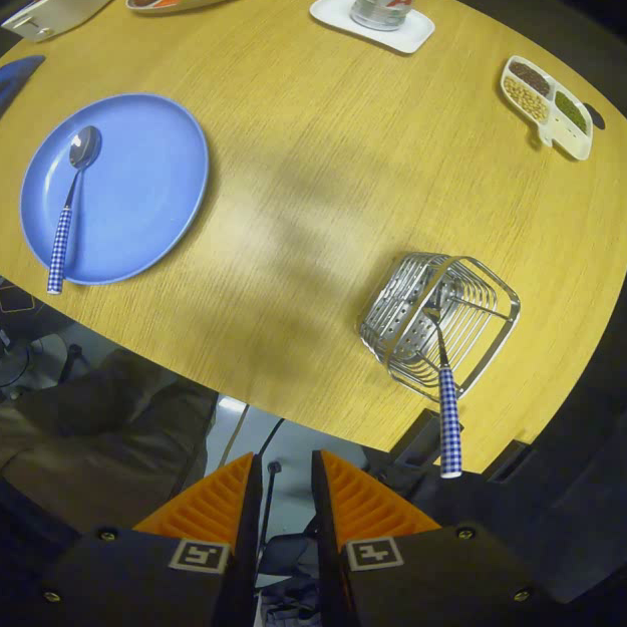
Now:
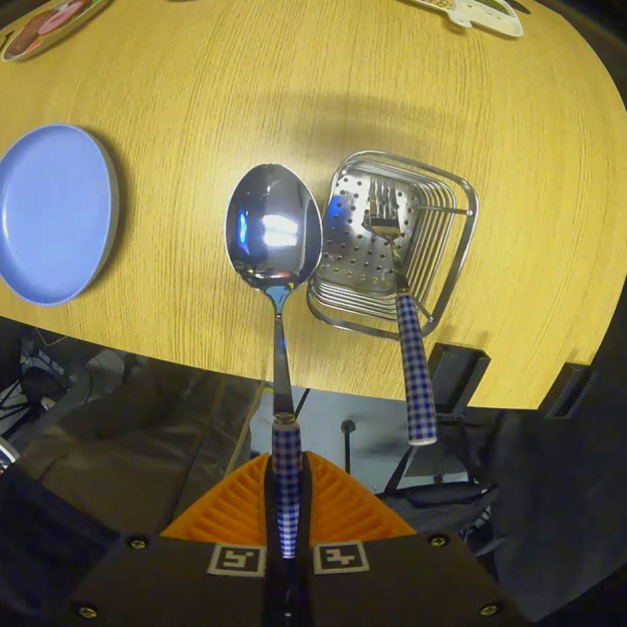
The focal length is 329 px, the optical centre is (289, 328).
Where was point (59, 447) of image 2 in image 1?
[22, 437]
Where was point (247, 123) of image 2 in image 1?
[346, 180]
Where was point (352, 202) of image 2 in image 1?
[409, 283]
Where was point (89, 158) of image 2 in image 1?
[190, 147]
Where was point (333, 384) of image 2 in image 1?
[331, 428]
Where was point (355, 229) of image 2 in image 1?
[401, 304]
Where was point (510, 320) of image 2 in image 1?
[483, 399]
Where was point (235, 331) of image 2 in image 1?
[264, 364]
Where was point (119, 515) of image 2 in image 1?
[94, 523]
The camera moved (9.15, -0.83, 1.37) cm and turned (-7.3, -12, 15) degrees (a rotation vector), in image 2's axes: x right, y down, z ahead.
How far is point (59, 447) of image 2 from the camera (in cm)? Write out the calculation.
Match in image 1: (22, 437)
Lens distortion: too large to triangulate
Depth: about 30.3 cm
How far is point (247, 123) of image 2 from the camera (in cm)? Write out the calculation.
Match in image 1: (346, 180)
Lens distortion: too large to triangulate
Depth: about 21.8 cm
